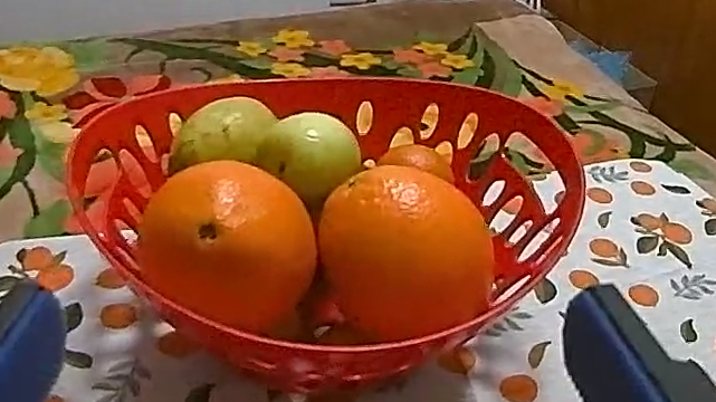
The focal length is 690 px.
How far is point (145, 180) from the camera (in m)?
0.37
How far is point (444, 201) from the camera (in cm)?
29.8
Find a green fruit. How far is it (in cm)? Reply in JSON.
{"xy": [232, 124], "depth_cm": 36.1}
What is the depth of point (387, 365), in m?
0.25
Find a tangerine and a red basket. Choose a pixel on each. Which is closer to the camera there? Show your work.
Tangerine: pixel (226, 240), depth ≈ 25.9 cm
Red basket: pixel (121, 144), depth ≈ 36.1 cm
Comparison: 25.9 < 36.1
Closer to the camera: tangerine
